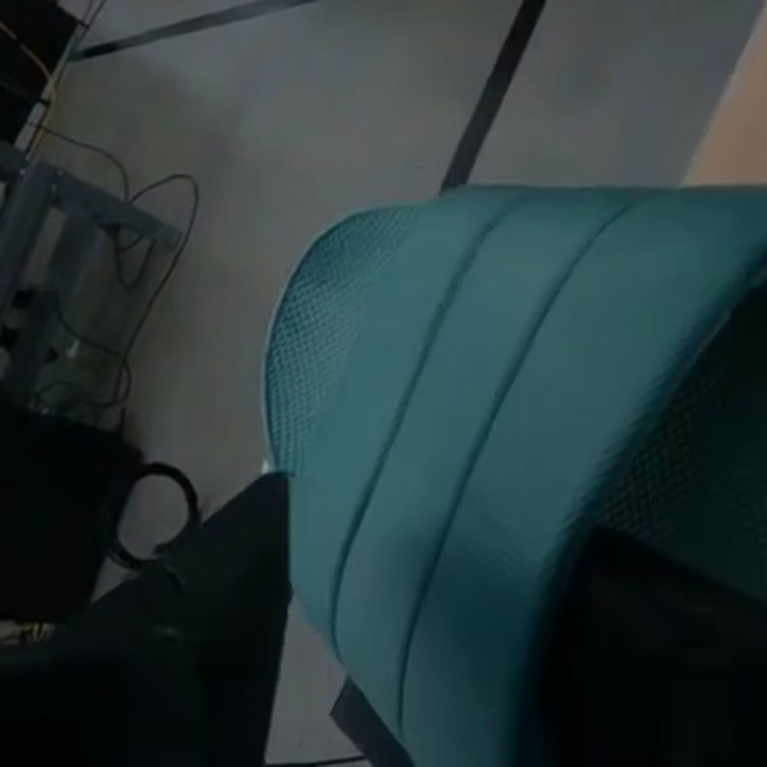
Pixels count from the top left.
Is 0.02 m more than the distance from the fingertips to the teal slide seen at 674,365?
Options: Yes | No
No
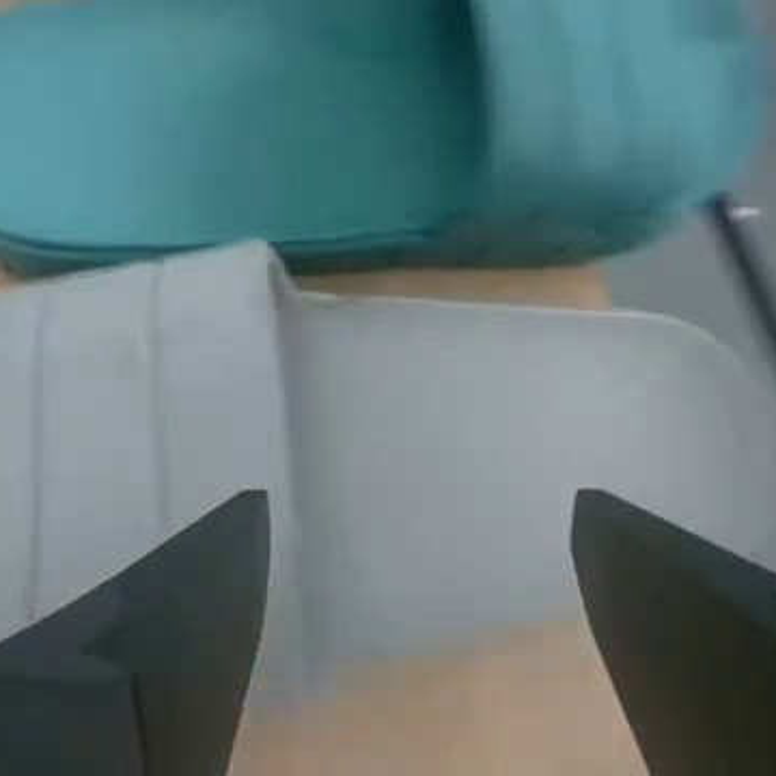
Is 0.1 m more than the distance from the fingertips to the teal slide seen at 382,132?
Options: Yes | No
No
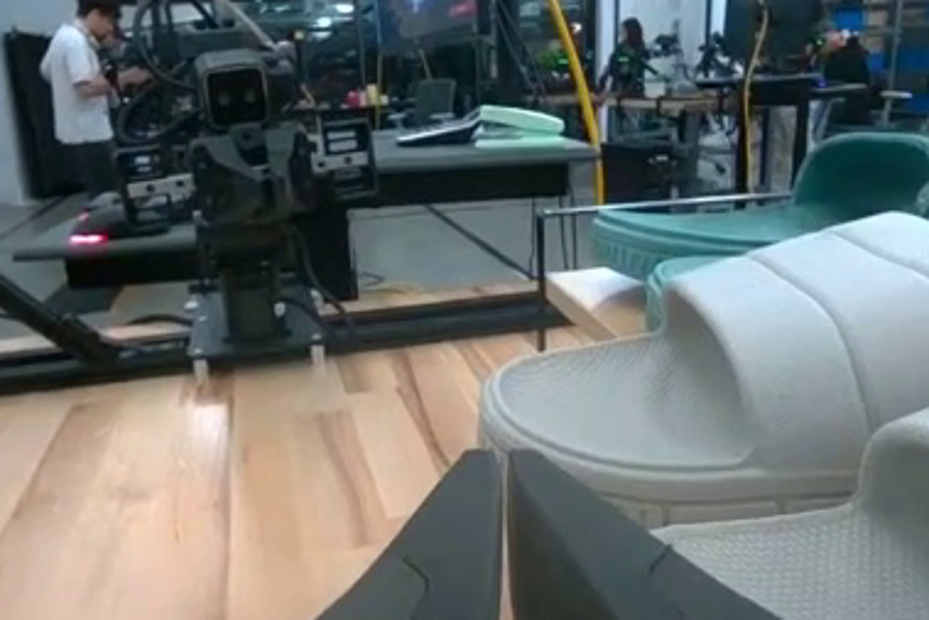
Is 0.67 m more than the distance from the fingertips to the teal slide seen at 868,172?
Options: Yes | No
Yes
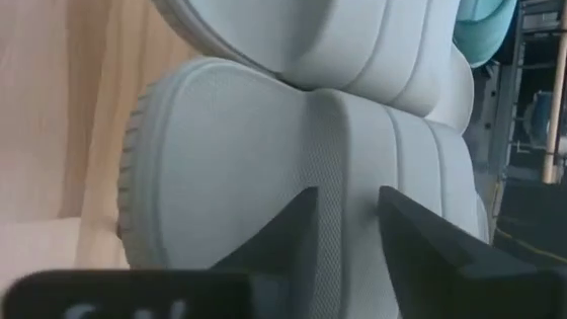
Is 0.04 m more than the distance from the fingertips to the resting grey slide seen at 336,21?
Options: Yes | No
No
